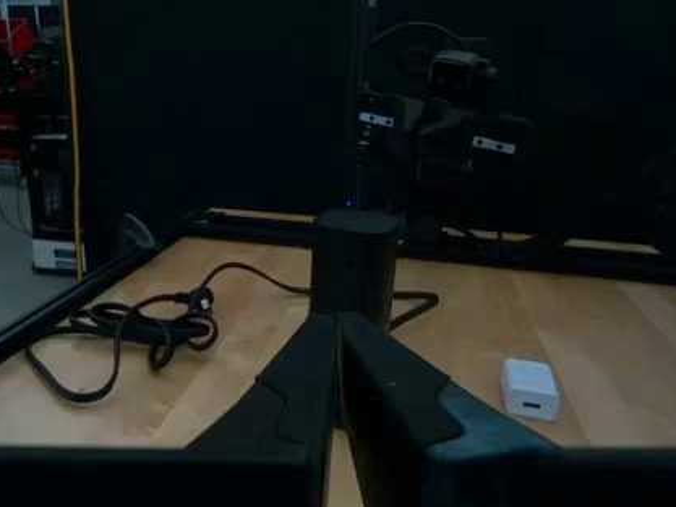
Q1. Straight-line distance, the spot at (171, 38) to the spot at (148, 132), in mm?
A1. Straight line: 235 mm.

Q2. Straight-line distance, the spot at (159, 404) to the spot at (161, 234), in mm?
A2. Straight line: 390 mm.

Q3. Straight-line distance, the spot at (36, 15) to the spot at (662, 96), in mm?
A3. Straight line: 4079 mm.

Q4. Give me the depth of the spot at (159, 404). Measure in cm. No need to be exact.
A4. 40 cm or so.

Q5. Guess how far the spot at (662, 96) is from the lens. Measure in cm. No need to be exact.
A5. Looks like 100 cm.

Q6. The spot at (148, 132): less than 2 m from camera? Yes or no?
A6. yes

